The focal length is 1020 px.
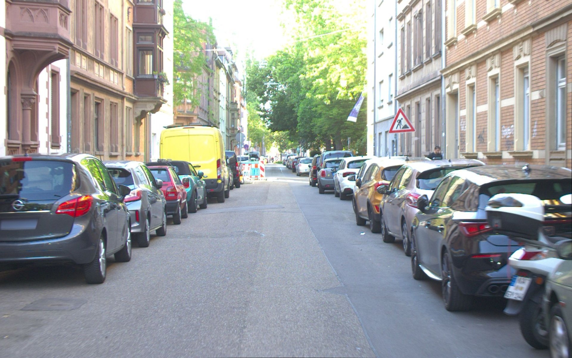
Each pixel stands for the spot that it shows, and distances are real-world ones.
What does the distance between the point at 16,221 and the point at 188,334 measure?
351cm

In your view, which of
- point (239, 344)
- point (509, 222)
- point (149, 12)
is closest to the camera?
point (509, 222)

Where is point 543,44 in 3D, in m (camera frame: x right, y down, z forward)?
(5.67, -2.85, 22.33)

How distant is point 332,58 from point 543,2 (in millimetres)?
47776

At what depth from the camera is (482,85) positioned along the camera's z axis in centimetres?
2940

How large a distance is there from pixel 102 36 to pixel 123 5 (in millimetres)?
5196

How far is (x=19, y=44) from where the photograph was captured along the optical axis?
2396cm

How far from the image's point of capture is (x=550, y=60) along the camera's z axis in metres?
21.7

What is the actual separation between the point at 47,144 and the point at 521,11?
12.6 meters

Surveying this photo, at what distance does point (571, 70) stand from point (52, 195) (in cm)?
1277

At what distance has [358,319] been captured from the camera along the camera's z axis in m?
9.96

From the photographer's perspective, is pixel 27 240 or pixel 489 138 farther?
pixel 489 138

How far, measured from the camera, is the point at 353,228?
2229 cm

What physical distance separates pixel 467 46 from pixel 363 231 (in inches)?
469

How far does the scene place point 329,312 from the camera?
1035 centimetres

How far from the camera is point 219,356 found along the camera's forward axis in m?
8.17

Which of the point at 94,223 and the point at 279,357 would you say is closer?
the point at 279,357

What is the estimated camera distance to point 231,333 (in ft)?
30.1

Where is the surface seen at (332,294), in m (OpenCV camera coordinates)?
(0.56, 1.36, 11.80)

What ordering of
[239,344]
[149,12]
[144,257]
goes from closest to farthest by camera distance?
1. [239,344]
2. [144,257]
3. [149,12]

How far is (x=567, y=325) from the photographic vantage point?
689 centimetres

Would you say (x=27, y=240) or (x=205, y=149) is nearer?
(x=27, y=240)

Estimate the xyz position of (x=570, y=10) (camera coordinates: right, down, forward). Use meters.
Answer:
(5.65, -3.22, 20.11)
